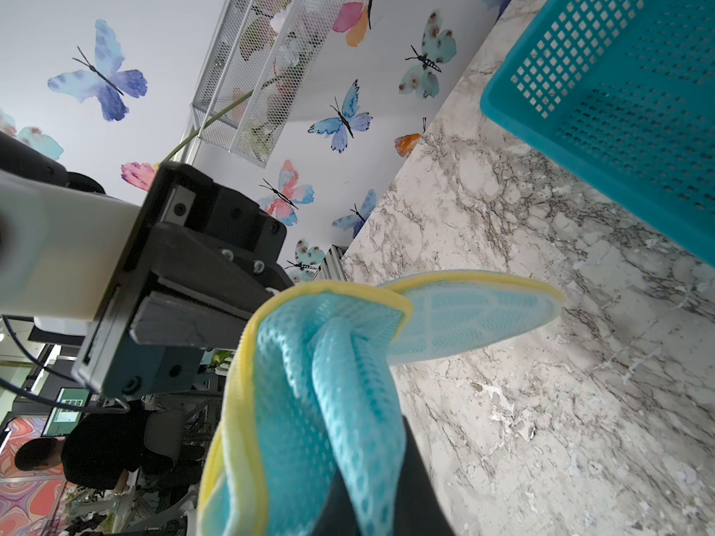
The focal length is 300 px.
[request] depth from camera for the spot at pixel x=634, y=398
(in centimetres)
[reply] Around 27.0cm.
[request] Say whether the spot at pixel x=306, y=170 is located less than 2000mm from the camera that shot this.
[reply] Yes.
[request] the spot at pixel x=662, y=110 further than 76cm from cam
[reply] No.
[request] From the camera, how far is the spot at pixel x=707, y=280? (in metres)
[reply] Around 0.251m.
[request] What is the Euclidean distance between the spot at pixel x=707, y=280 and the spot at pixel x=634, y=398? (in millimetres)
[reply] Around 117mm.
